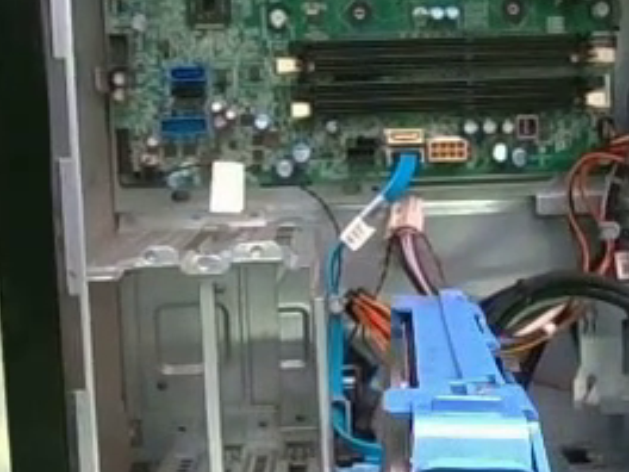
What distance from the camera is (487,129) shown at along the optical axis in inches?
17.43

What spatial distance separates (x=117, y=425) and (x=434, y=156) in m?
0.193

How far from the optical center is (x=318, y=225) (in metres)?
0.440

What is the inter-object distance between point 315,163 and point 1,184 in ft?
0.599

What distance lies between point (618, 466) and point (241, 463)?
0.619ft

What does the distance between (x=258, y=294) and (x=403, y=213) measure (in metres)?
0.084

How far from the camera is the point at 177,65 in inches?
17.59

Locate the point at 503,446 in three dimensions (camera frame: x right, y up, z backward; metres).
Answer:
(0.027, -0.030, -0.136)

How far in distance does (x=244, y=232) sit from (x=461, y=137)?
114mm

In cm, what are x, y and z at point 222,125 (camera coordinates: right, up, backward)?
(-4.2, 5.2, -44.4)

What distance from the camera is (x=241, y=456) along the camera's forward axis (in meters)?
0.467

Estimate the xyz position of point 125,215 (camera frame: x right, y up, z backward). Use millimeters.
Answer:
(-91, 10, -466)

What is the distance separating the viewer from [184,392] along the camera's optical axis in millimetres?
484

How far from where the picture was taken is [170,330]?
48.1 cm

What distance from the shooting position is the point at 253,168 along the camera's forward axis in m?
0.457

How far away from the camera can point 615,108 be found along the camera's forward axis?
452 millimetres

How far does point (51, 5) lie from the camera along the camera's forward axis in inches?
11.86
